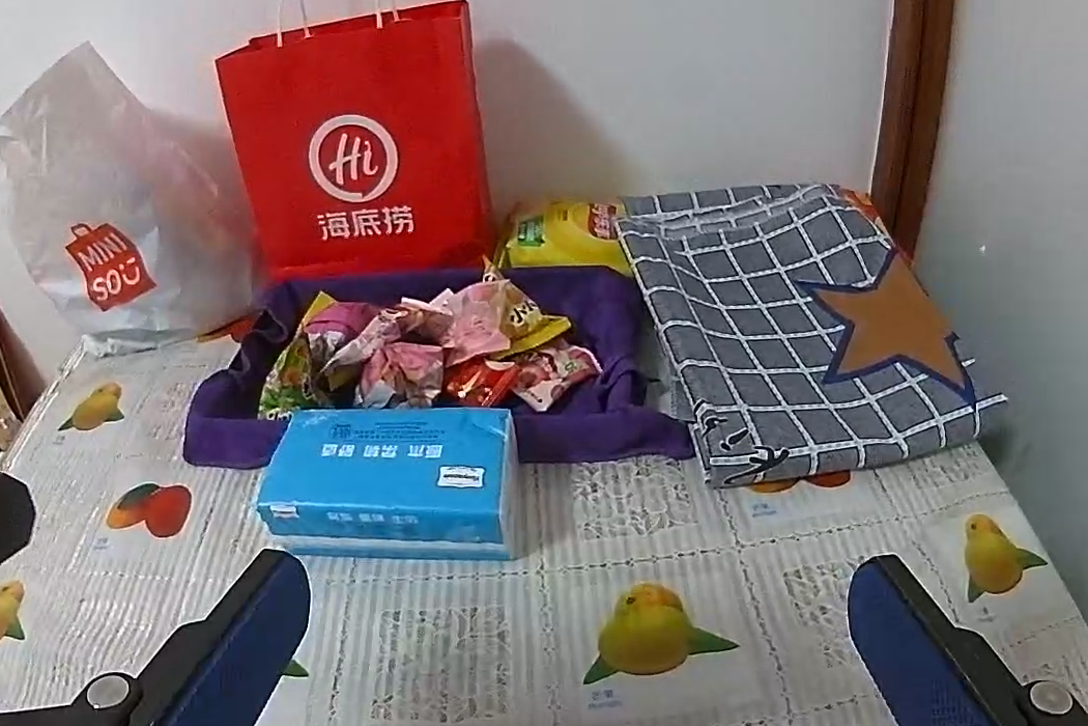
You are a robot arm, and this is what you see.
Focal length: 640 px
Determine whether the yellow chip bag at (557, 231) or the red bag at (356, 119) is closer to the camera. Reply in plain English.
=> That would be the red bag.
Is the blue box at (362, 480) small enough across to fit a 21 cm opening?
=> Yes.
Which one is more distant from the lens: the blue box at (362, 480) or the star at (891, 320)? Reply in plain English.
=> That's the star.
